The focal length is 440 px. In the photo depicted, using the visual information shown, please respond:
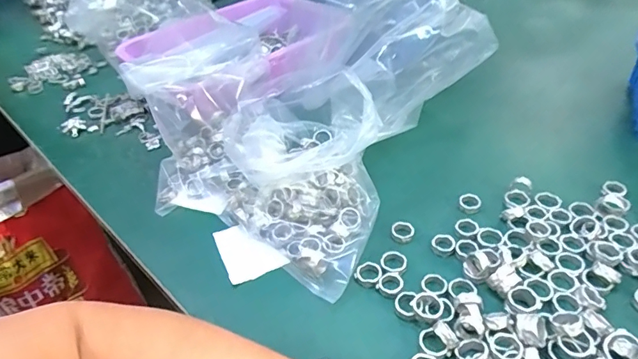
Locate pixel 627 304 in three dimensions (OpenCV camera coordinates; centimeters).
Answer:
(24.2, 9.8, 34.7)

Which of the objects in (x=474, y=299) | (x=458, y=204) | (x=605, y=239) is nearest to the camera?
(x=474, y=299)

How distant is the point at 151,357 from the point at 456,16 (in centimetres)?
43.8

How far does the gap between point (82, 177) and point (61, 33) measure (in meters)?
0.46

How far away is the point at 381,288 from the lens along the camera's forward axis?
36.7cm

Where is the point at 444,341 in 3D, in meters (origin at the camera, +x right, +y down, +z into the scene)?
(0.090, 0.116, 0.315)

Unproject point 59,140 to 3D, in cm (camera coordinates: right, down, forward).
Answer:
(-35.6, -5.3, 60.6)

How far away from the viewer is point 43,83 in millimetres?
731

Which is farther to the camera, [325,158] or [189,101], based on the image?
[189,101]

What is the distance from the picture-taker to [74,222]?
36.87 inches

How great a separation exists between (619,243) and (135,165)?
50.7 cm

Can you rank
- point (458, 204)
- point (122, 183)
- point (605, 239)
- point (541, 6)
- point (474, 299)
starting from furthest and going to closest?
1. point (541, 6)
2. point (122, 183)
3. point (458, 204)
4. point (605, 239)
5. point (474, 299)

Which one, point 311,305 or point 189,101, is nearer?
point 311,305

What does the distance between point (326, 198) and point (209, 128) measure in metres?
0.18

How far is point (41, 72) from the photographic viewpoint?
2.415ft

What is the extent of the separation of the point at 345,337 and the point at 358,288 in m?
0.05

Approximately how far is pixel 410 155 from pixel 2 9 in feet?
3.70

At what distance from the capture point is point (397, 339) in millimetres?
331

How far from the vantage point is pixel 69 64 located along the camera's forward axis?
0.76 meters

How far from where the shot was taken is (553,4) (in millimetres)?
828

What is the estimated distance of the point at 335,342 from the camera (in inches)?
13.27

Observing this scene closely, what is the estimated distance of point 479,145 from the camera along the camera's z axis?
51.1 cm
